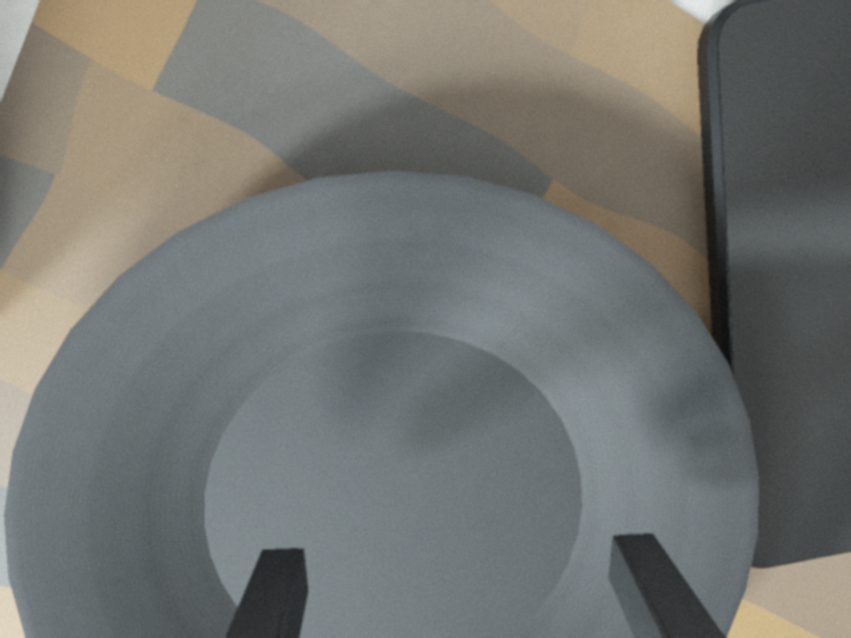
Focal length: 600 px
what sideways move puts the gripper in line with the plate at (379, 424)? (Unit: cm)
1.9 left
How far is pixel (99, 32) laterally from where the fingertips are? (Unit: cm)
8.3 left
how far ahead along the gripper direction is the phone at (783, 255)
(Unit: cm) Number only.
3.8
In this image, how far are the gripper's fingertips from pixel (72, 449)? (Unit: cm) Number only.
9.5
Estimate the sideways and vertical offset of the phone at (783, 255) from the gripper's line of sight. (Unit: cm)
8.8 right, 6.4 up
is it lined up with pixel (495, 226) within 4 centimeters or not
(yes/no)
no
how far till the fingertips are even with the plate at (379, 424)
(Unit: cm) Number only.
3.1
